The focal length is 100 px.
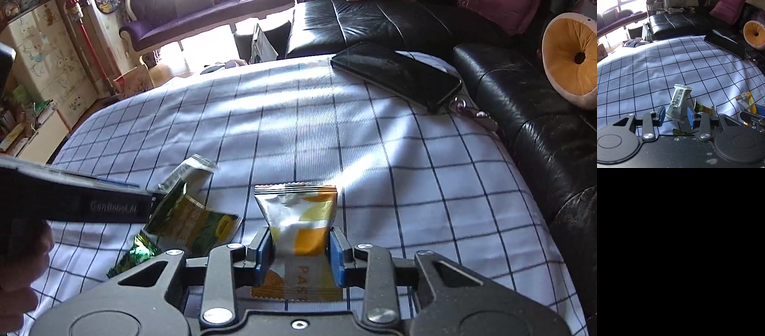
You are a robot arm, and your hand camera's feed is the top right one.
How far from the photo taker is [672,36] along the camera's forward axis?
3.235 feet

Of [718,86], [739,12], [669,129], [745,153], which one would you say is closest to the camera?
[745,153]

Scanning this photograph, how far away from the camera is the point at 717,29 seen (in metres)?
0.989

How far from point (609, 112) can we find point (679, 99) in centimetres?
16.8

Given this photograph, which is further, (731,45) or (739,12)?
(739,12)

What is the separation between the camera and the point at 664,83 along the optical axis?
222 millimetres

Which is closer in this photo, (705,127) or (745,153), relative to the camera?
(745,153)

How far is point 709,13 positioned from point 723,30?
810mm

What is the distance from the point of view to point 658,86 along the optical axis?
21.8 cm

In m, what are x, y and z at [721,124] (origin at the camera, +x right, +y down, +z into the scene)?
(0.035, 0.035, 0.074)

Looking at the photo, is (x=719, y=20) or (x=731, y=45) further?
(x=719, y=20)

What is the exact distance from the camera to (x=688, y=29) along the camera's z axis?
3.282 feet

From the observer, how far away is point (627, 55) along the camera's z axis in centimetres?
27.3

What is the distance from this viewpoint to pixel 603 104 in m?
0.183

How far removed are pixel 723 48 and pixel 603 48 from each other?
75.5cm

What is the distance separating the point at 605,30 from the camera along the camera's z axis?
4.686 ft

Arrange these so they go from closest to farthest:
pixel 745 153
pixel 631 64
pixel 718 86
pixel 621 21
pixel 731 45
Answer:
pixel 745 153 < pixel 718 86 < pixel 631 64 < pixel 731 45 < pixel 621 21

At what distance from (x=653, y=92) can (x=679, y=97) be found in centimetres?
6.8

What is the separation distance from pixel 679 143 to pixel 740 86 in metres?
0.232

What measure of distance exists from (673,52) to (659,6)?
2.125 metres

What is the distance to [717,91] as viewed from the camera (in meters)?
0.214

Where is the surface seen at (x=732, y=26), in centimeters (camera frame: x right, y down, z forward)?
(79.3, -87.1, 113.0)

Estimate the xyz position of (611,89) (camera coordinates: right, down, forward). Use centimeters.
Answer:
(-18.4, 1.6, 20.7)
